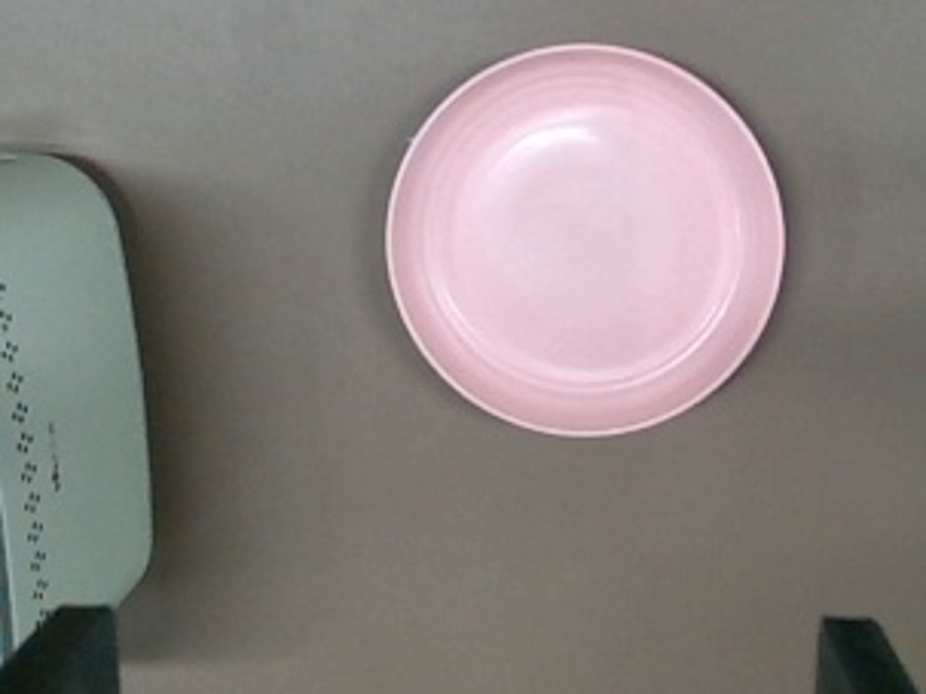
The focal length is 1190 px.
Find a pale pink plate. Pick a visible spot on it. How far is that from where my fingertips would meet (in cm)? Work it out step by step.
Where the fingertips would meet: at (470, 681), depth ≈ 16.4 cm
Pale pink plate: at (585, 239), depth ≈ 61.6 cm
Forward = object depth - fingertip depth = 61.6 - 16.4 = 45.2 cm
Right of the fingertips ≈ 3.1 cm
Down from the fingertips ≈ -5.9 cm
Straight-line distance = sqrt(forward^2 + right^2 + down^2) = sqrt(45.2^2 + 3.1^2 + (-5.9)^2) = 45.7 cm
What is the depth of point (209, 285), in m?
0.634
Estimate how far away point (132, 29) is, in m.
0.615
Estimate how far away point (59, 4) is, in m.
0.615
